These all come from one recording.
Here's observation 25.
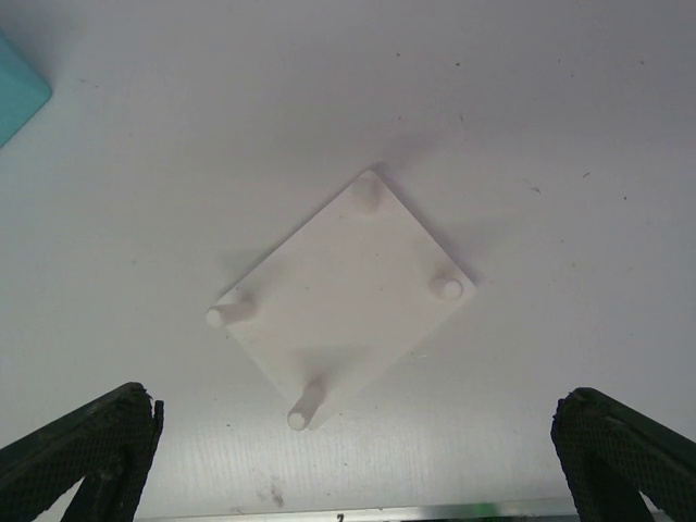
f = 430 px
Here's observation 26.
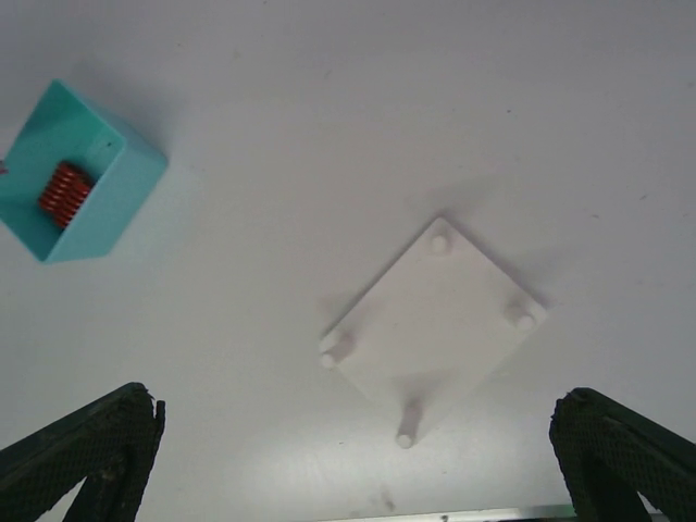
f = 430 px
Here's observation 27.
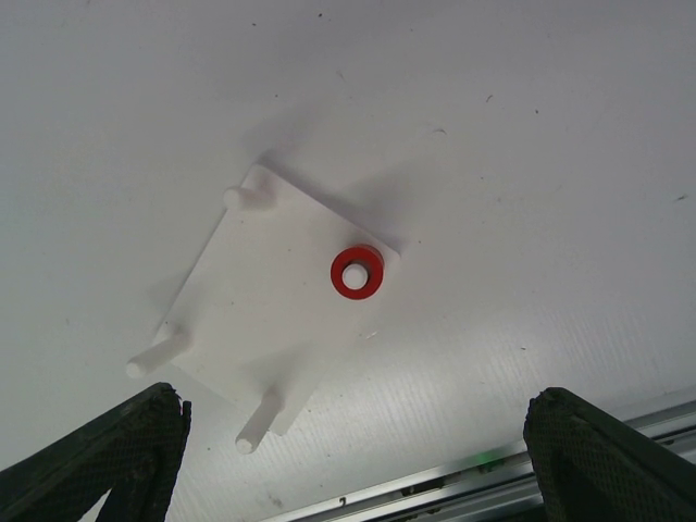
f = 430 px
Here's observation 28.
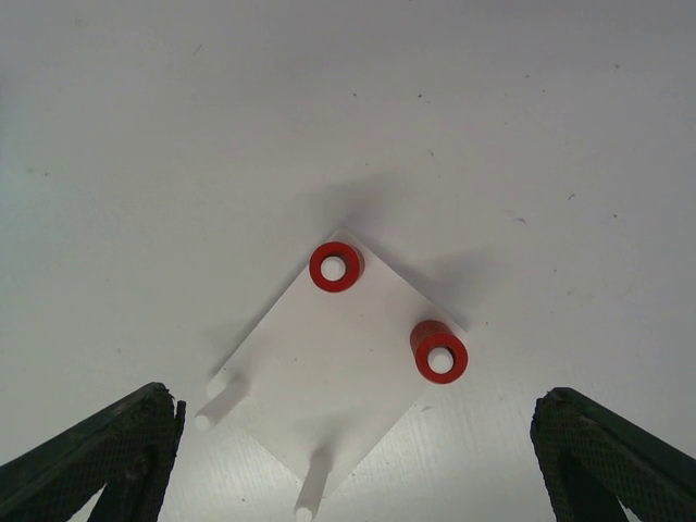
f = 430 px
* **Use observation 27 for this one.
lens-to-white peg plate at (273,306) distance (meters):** 0.300
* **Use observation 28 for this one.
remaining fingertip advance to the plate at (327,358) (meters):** 0.172
